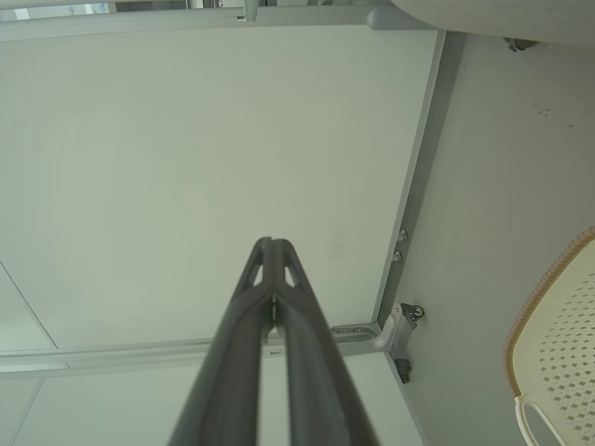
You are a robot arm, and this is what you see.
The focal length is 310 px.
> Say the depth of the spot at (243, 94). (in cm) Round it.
~67cm
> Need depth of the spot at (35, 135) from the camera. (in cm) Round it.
~63cm
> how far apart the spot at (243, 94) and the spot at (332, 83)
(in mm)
~202mm
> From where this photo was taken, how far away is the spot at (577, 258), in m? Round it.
~0.36m
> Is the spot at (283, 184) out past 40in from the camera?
No
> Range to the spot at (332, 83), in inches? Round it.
~27in
